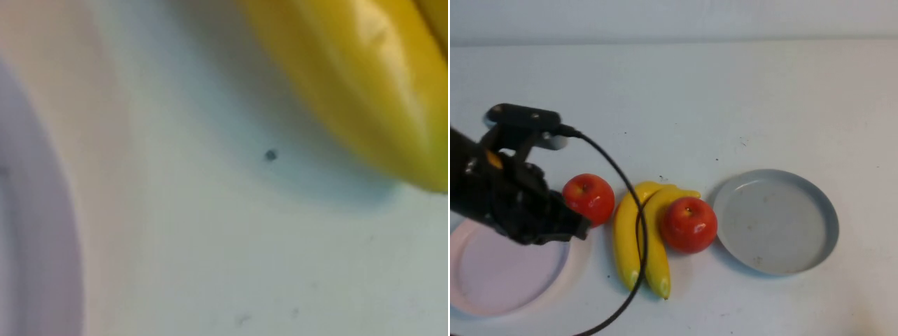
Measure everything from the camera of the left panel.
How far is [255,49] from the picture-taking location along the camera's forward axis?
26.6 centimetres

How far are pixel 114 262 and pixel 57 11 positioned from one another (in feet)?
0.233

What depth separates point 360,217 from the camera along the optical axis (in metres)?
0.273

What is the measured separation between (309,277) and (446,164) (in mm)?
52

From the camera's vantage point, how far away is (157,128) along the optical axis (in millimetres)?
261

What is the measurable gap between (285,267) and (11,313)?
0.255ft

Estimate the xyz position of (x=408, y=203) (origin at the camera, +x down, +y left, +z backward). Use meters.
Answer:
(0.010, -0.053, -0.275)

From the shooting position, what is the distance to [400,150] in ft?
0.800

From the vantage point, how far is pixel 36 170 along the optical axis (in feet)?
0.798

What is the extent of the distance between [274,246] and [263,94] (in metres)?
0.043

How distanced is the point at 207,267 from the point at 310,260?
0.098ft

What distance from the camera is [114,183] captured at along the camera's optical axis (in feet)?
0.850

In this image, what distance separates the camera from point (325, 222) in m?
0.271

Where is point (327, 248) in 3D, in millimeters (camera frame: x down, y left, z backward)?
(23, -30, -271)

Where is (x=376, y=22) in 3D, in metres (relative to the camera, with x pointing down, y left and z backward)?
(-0.036, -0.037, -0.234)

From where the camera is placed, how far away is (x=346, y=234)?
272 millimetres

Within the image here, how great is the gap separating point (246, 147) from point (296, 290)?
44 mm

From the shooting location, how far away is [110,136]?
0.848 feet
